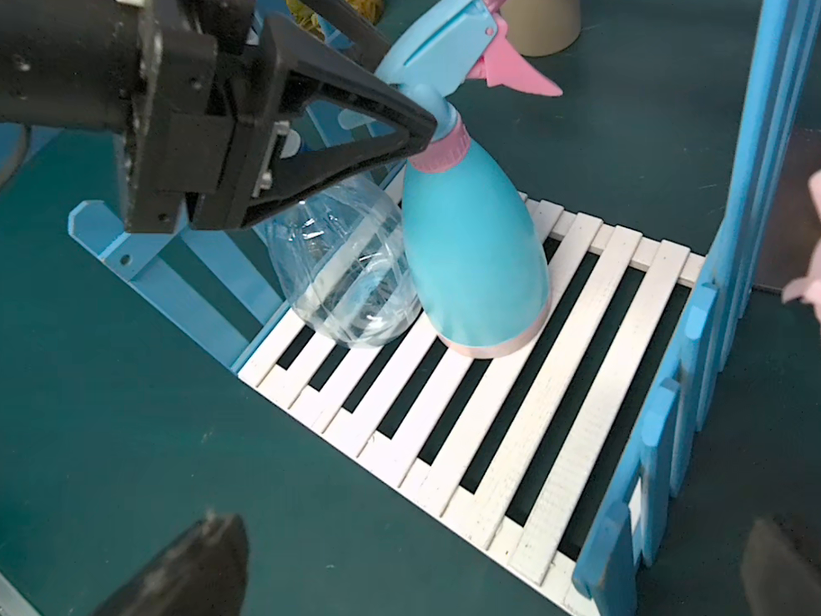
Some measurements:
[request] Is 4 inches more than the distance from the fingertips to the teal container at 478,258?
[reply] no
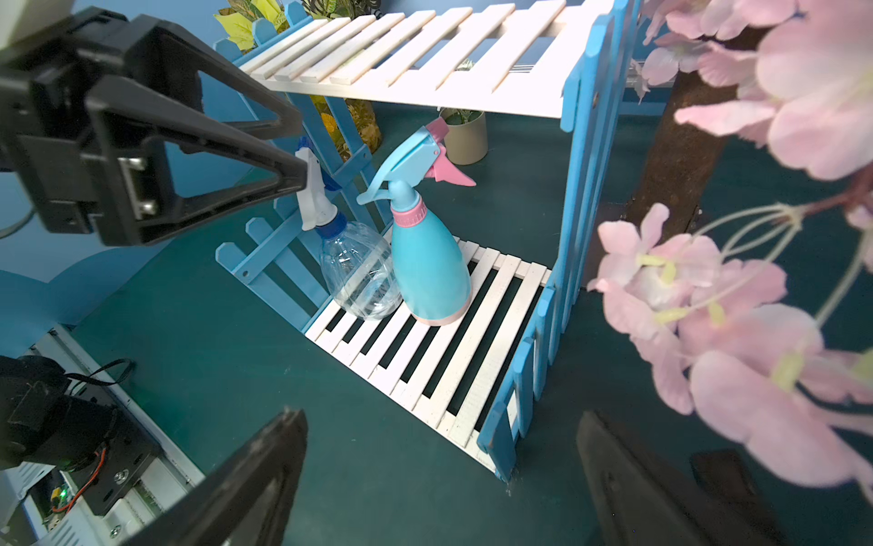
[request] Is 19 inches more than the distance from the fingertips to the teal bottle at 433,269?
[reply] yes
